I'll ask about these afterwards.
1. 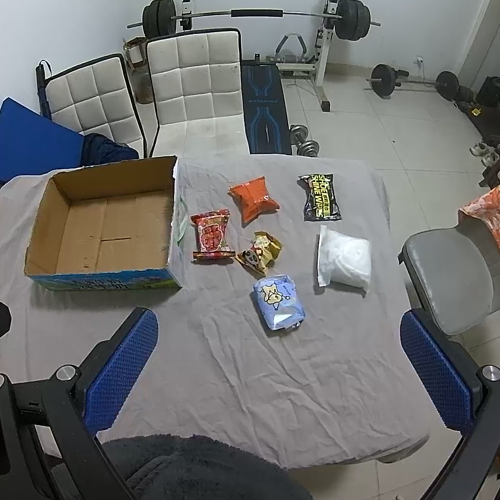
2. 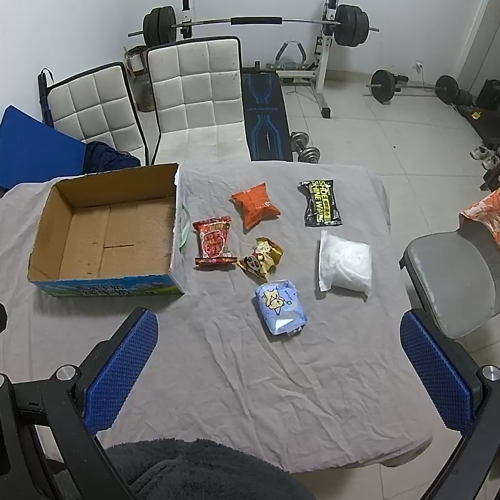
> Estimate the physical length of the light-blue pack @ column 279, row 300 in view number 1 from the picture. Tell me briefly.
I'd say 4.0 inches.
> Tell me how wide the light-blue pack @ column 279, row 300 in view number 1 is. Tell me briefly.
I'd estimate 2.8 inches.
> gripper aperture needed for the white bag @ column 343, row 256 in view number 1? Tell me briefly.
Around 4.3 inches, I'd say.
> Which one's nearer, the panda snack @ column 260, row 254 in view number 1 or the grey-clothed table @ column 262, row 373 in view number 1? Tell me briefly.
The nearer one is the grey-clothed table.
